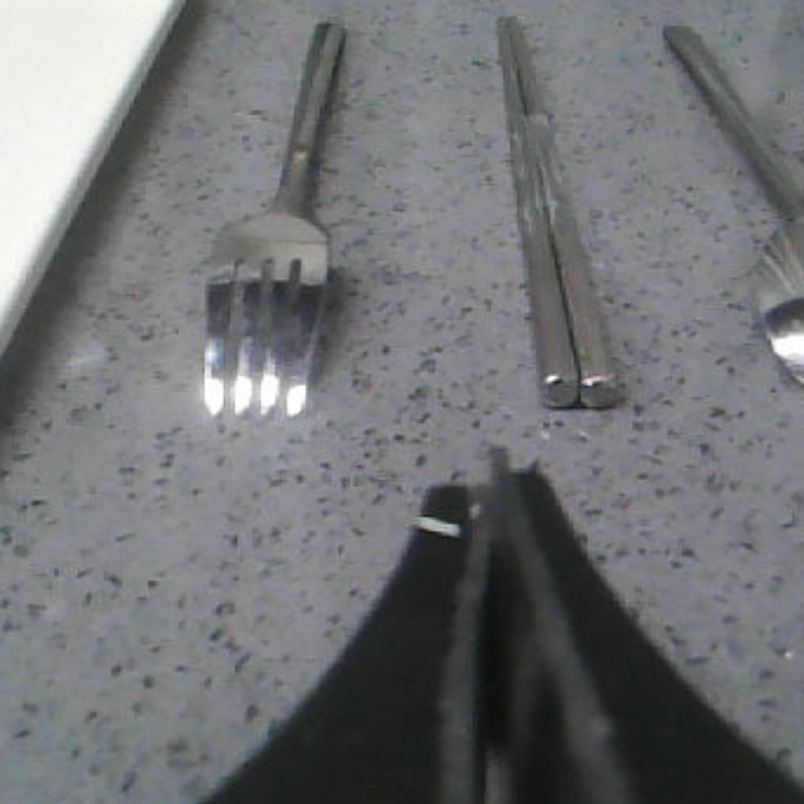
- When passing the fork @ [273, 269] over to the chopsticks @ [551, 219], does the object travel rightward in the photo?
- yes
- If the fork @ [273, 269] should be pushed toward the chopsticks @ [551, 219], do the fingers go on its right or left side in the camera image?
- left
